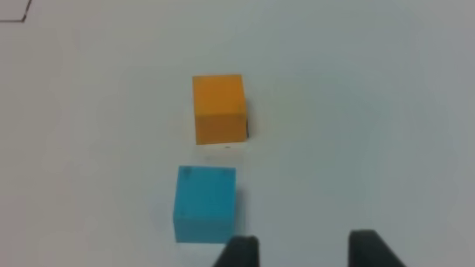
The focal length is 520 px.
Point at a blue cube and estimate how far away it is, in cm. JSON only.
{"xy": [205, 202], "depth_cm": 35.7}
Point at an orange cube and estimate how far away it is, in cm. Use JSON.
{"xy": [218, 106], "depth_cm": 40.5}
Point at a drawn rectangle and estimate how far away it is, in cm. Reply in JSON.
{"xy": [26, 3], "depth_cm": 51.8}
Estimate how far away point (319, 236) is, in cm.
38.5
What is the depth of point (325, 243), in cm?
38.1
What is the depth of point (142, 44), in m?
0.496
